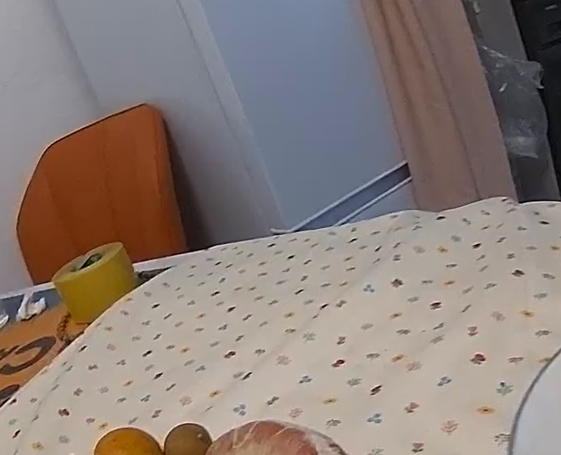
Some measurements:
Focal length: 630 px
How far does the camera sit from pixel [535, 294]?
13.8 in.
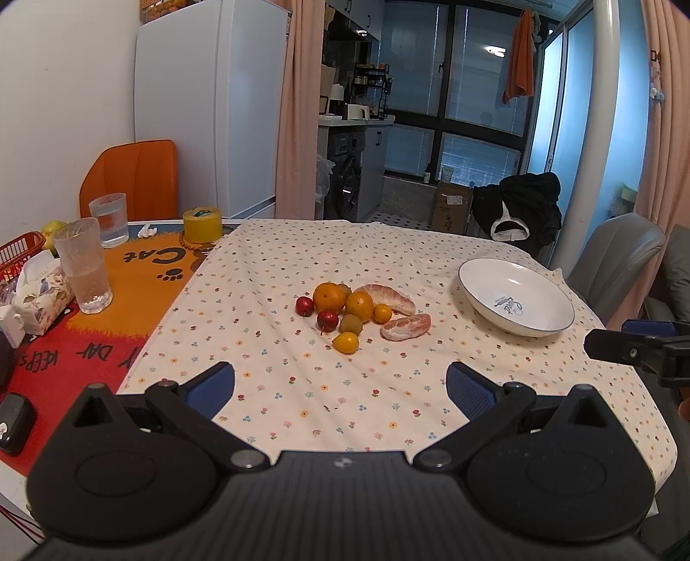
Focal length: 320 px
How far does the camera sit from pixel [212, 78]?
33.0 in.
